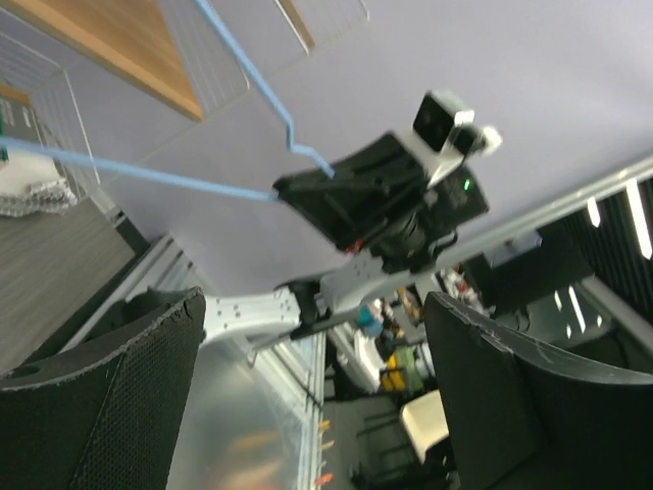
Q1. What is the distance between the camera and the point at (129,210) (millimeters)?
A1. ~731 mm.

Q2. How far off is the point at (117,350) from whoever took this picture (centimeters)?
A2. ~8.7 cm.

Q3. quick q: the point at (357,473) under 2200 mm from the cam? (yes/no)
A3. No.

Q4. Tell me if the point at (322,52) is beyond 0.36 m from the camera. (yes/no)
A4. Yes.

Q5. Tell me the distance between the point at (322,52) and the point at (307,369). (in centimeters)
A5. ~77.3 cm.

